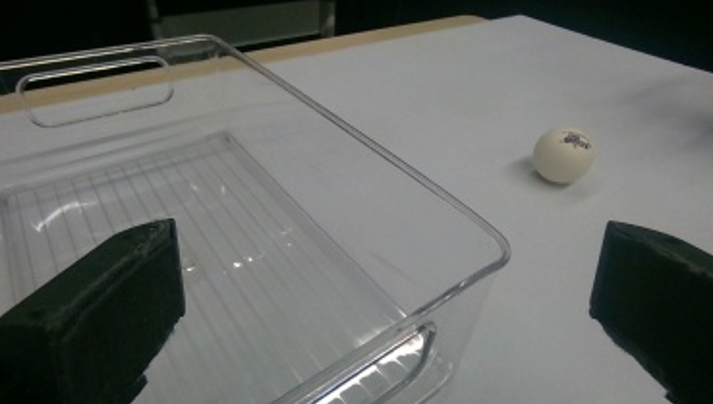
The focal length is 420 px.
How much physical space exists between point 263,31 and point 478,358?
180.3 centimetres

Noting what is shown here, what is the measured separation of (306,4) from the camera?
5.867ft

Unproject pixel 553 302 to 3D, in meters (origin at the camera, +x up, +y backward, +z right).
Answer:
(-0.055, -0.230, 0.108)

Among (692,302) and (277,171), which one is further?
(277,171)

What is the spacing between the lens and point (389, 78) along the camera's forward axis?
455mm

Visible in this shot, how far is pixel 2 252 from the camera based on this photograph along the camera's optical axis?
23.0 centimetres

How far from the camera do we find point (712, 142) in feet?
1.273

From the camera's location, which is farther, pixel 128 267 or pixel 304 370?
pixel 304 370

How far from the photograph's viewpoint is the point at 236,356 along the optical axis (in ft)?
0.625

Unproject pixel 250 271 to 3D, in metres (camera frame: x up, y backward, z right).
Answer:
(-0.038, -0.230, -0.059)

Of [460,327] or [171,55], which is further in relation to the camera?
[171,55]

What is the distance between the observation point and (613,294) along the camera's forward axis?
0.082m

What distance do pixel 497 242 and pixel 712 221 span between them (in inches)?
9.94

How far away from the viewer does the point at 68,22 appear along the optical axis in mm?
1212

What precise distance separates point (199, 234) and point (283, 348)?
0.094 meters

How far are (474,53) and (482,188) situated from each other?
29.3 centimetres

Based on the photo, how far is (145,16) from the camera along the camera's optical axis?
57.64 inches
